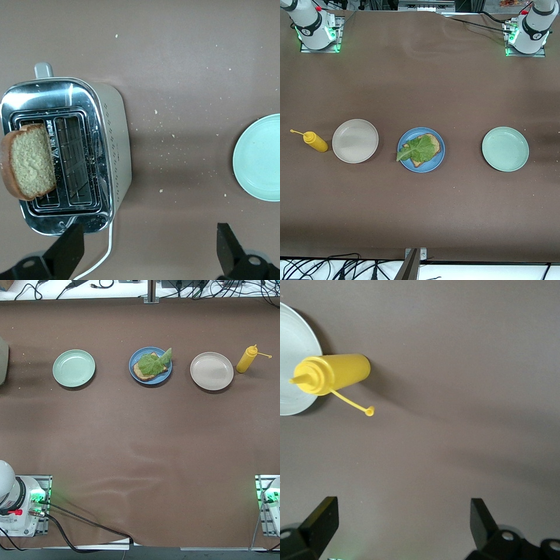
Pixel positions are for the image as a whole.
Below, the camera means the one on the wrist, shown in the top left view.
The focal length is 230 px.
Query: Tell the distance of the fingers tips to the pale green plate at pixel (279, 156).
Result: about 17.1 in
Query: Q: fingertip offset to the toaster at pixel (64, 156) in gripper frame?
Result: 5.7 in to the left, 1.0 in up, 7.3 in forward
